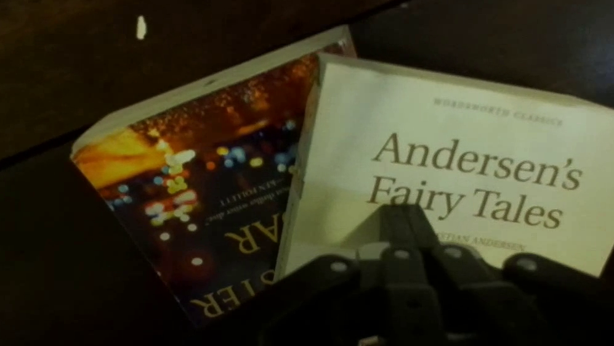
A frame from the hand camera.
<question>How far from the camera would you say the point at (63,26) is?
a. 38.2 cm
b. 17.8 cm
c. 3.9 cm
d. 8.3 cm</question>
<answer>b. 17.8 cm</answer>
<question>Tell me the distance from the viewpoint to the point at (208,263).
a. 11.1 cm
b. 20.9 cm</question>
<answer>b. 20.9 cm</answer>
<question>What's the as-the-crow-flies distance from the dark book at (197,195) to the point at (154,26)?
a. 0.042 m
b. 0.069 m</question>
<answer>b. 0.069 m</answer>
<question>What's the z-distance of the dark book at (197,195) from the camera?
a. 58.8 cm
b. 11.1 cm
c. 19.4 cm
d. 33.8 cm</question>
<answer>c. 19.4 cm</answer>
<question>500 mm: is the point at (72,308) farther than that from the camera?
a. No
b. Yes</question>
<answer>a. No</answer>
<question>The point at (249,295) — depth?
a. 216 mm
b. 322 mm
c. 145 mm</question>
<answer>a. 216 mm</answer>
